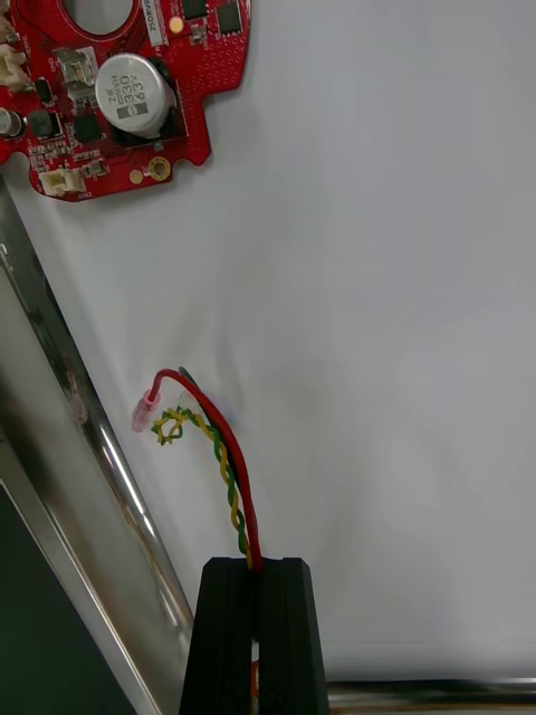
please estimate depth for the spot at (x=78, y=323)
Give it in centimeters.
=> 14.6 cm
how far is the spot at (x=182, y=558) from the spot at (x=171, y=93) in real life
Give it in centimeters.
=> 15.9 cm
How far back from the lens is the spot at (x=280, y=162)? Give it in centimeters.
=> 11.8 cm
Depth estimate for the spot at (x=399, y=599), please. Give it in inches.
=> 6.3 in
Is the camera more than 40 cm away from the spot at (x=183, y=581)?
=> No
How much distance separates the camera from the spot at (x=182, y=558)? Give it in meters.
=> 0.173 m
